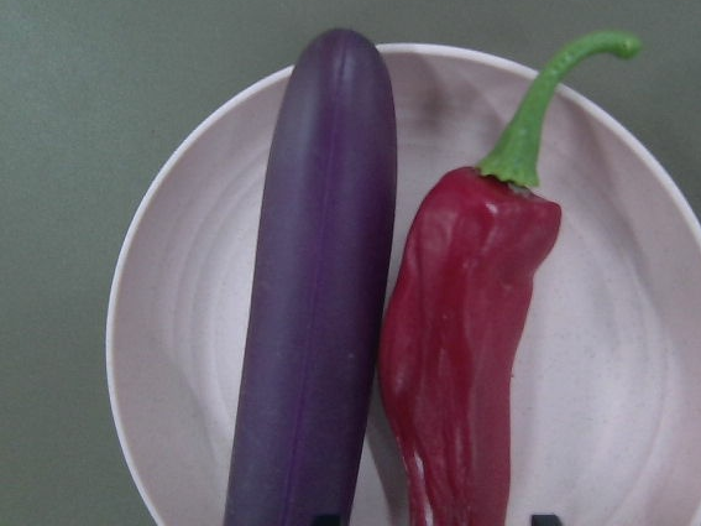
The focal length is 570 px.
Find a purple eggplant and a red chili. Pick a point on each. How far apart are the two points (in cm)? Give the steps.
Purple eggplant: pixel (317, 302), depth ≈ 15.8 cm
Red chili: pixel (465, 328), depth ≈ 16.4 cm
Offset across the image ≈ 4.2 cm
Depth offset = 16.4 - 15.8 = 0.6 cm
Distance = √(offset across the image² + depth offset²) = √(4.2² + 0.6²) = 4.2 cm
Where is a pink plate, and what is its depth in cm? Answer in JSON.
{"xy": [618, 366], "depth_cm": 19.6}
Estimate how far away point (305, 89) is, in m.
0.157
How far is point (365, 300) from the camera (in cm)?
16.5
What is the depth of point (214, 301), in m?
0.216
